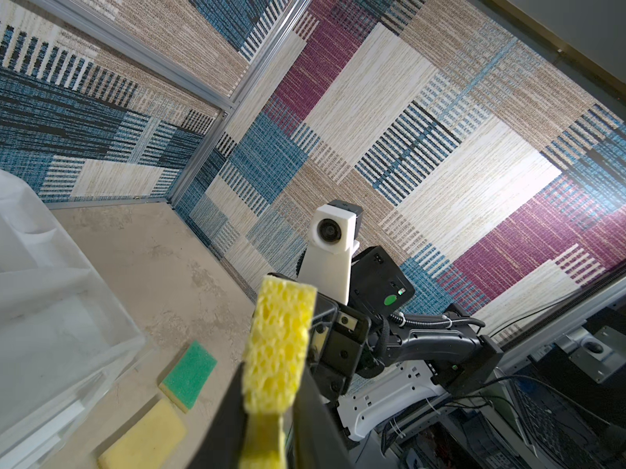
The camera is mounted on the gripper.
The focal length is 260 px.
The green sponge appears at a camera distance of 50 cm.
The real-world width of the green sponge is close to 7 cm.
